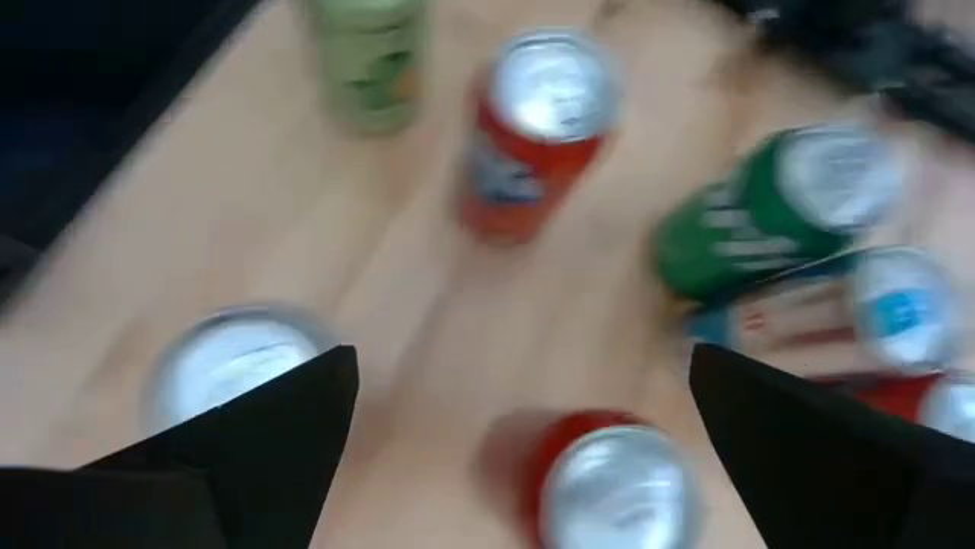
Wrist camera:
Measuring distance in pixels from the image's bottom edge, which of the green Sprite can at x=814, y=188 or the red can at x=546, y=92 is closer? the green Sprite can
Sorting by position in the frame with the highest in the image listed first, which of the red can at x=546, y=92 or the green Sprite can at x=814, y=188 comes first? the red can
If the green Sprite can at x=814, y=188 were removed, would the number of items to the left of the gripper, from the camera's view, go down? no
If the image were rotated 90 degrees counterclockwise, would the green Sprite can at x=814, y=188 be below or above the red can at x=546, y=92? above
